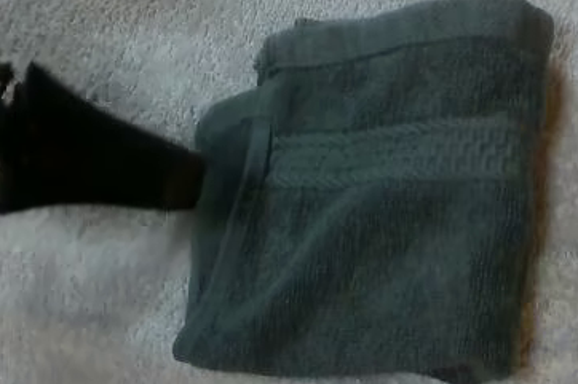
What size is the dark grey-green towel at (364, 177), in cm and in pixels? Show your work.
Actual span ≈ 13.7 cm
Edges: (344, 373), (382, 15)
Span in pixels = √((382 - 344)² + (373 - 15)²) = 360 px
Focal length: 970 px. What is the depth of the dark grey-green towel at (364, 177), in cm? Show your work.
Distance = focal length · actual span / span in pixels = 970 · 13.7 / 360 = 36.9 cm
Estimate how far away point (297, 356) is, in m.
0.356
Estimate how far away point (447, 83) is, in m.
0.349
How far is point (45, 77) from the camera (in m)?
0.346
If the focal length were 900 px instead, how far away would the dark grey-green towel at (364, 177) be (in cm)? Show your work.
Distance = focal length · actual span / span in pixels = 900 · 13.7 / 360 = 34.2 cm
